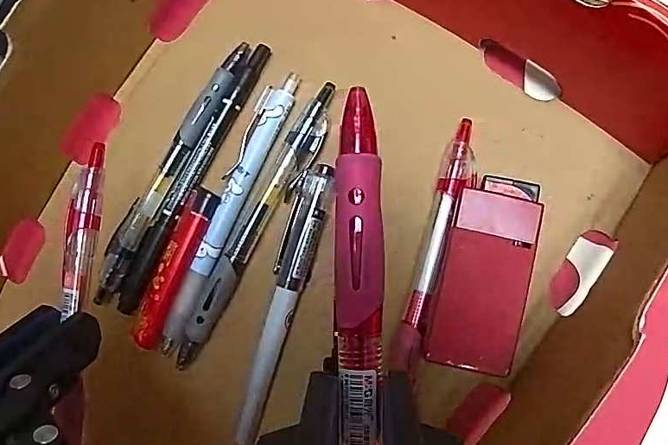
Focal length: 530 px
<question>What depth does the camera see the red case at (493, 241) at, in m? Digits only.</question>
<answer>0.192</answer>
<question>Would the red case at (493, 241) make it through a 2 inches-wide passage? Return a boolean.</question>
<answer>true</answer>
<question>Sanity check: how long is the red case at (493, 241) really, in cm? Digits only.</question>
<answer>6.6</answer>
